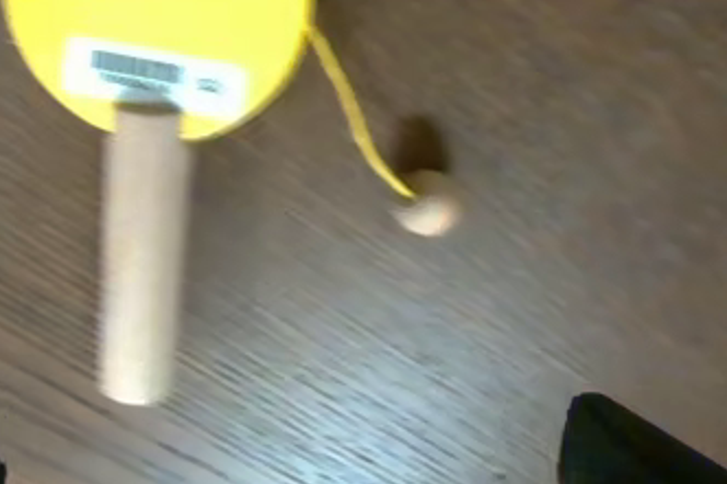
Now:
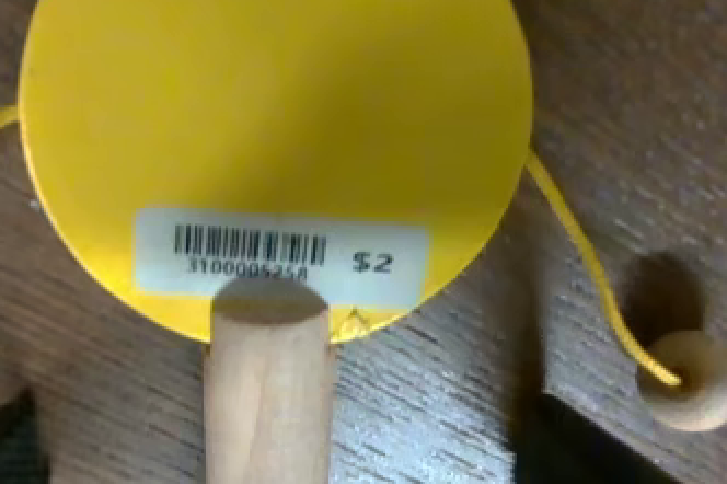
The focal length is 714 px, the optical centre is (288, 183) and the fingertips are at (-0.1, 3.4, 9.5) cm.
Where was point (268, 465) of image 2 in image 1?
[140, 213]
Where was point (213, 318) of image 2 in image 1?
[113, 114]
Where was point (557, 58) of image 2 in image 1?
out of view
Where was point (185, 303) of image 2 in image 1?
[96, 101]
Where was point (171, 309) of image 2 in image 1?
[88, 106]
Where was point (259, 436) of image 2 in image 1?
[136, 192]
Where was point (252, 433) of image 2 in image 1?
[132, 189]
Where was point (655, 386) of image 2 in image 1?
[396, 199]
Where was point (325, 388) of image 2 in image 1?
[179, 169]
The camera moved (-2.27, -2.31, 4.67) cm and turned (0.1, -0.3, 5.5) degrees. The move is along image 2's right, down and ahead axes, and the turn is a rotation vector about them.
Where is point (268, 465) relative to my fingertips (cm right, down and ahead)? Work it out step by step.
Match in image 1: (140, 213)
Lens distortion: small
Corrected for the turn = (140, 213) rotated by (-0.1, 0.3, -5.5) degrees = (147, 228)
Disparity in y = 228 - 465 = -237 px
Pixels from centre = 228 - 183 = 45 px
Depth = (focal length × move down - pixels from centre × move ahead) / disparity = (714 × (-2.31) - 45 × 4.67) / (-237) = (-1649.34 - 210.15) / (-237) = -1859.49 / (-237) = 7.8 cm
Right of the camera = (x - centre x) × depth / focal length = (268 - 288) × 7.8 / 714 = -0.2 cm
Down from the camera = (y - centre y) × depth / focal length = (465 - 183) × 7.8 / 714 = 3.1 cm
From the fingertips = (right, down, depth) - fingertips = (-0.2, 3.1, 7.8) - (-0.1, 3.4, 9.5) = (-0.1, -0.3, -1.7) cm
Between the fingers? yes
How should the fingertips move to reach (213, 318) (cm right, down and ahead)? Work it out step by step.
Match in image 1: (113, 114)
Lens distortion: small
Corrected for the turn = (113, 114) rotated by (-0.1, 0.3, -5.5) degrees = (111, 132)
Disparity in y = 132 - 318 = -186 px
Pixels from centre = 132 - 183 = -51 px
Depth = (focal length × move down - pixels from centre × move ahead) / disparity = (714 × (-2.31) - (-51) × 4.67) / (-186) = (-1649.34 - (-238.17)) / (-186) = -1411.17 / (-186) = 7.6 cm
Right of the camera = (x - centre x) × depth / focal length = (213 - 288) × 7.6 / 714 = -0.8 cm
Down from the camera = (y - centre y) × depth / focal length = (318 - 183) × 7.6 / 714 = 1.4 cm
From the fingertips = (right, down, depth) - fingertips = (-0.8, 1.4, 7.6) - (-0.1, 3.4, 9.5) = (-0.7, -2.0, -1.9) cm
Between the fingers? no
